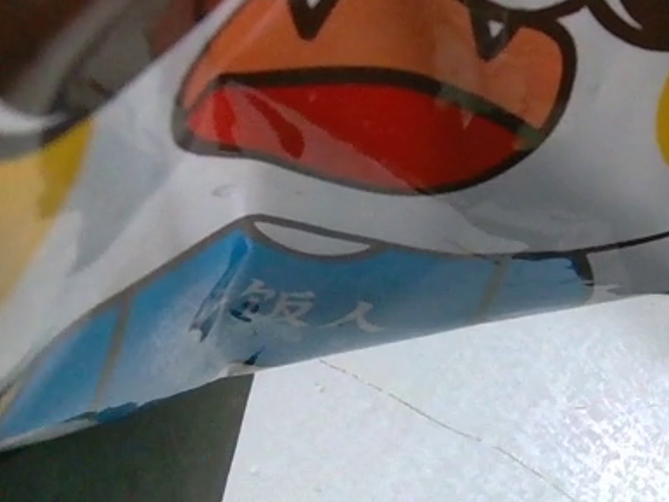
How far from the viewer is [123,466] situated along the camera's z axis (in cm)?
10.2

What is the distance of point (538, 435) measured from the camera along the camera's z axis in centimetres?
25.0

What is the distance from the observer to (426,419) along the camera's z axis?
234 millimetres

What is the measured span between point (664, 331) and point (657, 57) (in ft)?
0.757

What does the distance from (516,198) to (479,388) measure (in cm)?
17.6

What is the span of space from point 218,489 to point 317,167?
0.087 metres

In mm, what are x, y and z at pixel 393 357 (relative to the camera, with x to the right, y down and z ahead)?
(19, 32, 228)

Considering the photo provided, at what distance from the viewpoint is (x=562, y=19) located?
0.194 feet

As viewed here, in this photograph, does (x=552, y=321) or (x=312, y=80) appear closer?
(x=312, y=80)

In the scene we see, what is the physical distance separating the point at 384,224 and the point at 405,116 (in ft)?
0.042

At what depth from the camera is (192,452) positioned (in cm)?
12.3

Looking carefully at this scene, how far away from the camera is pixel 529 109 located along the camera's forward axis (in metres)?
0.065

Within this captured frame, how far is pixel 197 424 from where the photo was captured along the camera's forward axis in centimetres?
12.6

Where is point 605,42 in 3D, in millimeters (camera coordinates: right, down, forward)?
(24, -18, 61)

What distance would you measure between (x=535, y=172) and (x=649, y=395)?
8.99 inches

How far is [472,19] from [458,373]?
0.621 ft

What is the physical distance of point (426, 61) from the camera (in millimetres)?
60

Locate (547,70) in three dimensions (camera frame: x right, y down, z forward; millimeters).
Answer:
(19, -16, 62)

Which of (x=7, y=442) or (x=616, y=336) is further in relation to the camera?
(x=616, y=336)

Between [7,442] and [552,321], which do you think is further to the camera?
[552,321]

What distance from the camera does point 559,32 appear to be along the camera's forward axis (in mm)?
60
